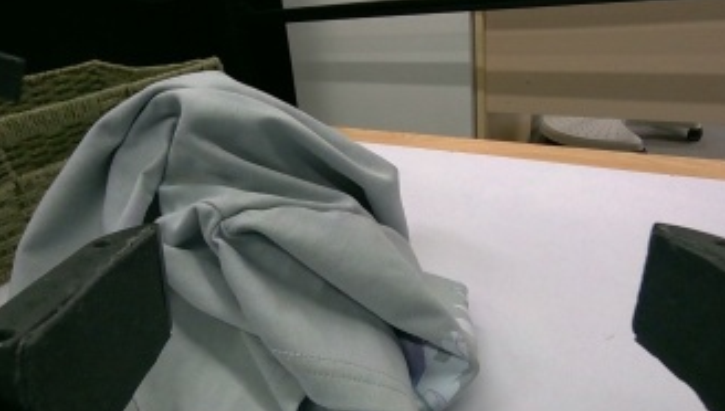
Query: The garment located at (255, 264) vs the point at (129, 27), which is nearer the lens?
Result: garment located at (255, 264)
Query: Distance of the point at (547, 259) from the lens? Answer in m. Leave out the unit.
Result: 0.318
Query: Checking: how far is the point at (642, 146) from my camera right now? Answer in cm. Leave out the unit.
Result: 178.6
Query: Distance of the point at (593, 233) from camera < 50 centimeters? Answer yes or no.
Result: Yes.
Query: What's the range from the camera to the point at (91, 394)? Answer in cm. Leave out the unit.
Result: 6.8
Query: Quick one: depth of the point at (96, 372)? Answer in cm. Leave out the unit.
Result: 6.9
